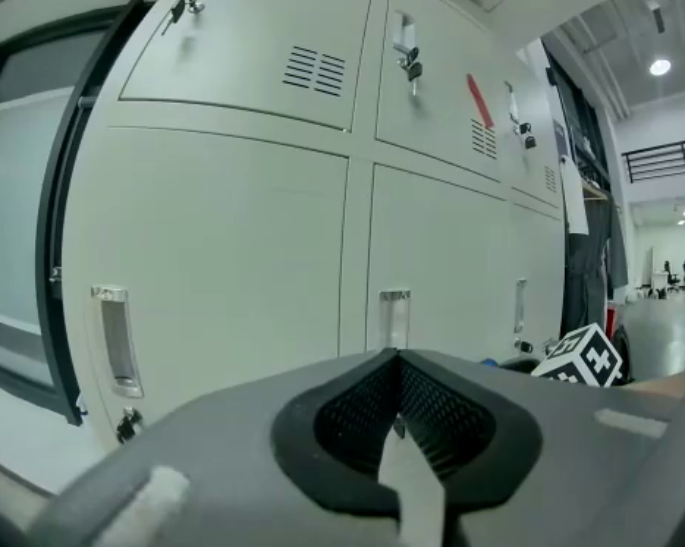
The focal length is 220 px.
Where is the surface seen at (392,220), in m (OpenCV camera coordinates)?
(0.056, -0.060, 0.242)

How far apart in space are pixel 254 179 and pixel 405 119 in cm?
19.9

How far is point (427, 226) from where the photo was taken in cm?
25.7

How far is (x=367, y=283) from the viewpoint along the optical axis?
23.9 centimetres

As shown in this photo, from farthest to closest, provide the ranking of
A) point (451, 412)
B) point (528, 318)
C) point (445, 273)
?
point (528, 318) → point (445, 273) → point (451, 412)

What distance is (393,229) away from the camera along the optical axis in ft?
0.799

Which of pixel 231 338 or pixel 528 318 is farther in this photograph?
pixel 528 318

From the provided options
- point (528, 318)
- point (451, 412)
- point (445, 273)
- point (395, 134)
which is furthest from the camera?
point (528, 318)

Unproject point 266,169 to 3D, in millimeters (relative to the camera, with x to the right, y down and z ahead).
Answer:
(-75, -96, 196)

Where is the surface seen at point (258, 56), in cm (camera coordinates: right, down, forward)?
(-10.6, -22.7, 17.4)

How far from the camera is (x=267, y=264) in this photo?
0.678 feet

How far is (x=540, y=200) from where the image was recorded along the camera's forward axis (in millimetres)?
348

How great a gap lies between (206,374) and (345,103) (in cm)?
31.4

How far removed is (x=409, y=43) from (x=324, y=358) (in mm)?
452

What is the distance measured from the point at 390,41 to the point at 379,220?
10.83 inches

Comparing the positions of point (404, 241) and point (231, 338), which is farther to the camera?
point (404, 241)

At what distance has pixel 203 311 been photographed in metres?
0.193

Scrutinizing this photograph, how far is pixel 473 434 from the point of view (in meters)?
0.059

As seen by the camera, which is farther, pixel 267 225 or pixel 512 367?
pixel 512 367

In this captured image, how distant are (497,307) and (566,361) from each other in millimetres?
161

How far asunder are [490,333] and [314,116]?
1.324 feet

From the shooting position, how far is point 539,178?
34.3cm

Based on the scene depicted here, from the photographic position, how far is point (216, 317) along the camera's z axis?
19.7 cm
